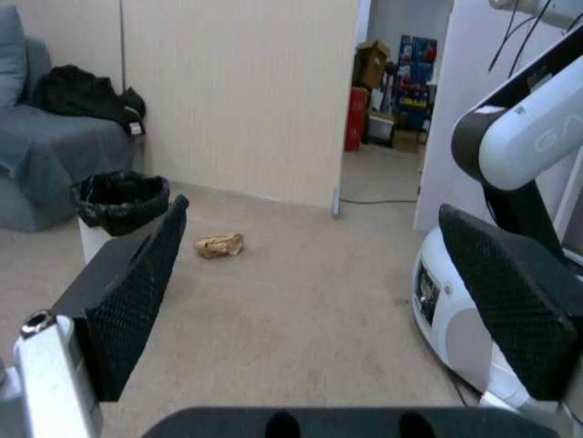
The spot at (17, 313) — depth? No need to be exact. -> Close to 79 cm.
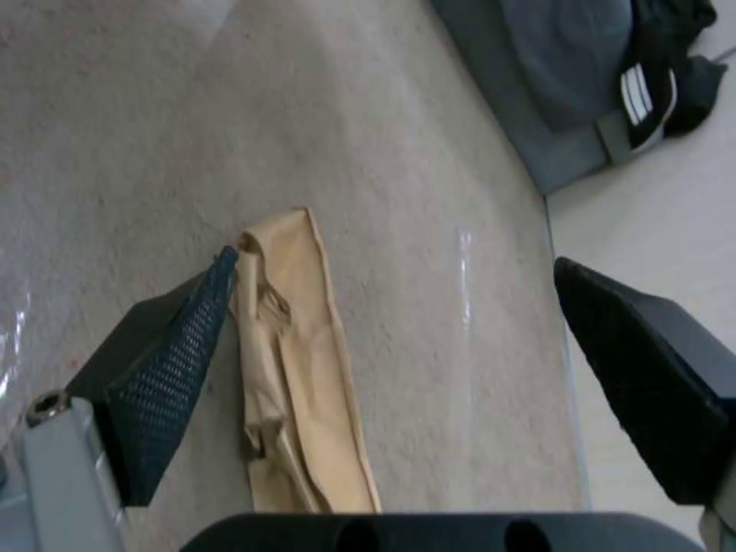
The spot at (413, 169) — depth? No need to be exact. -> Close to 53 cm.
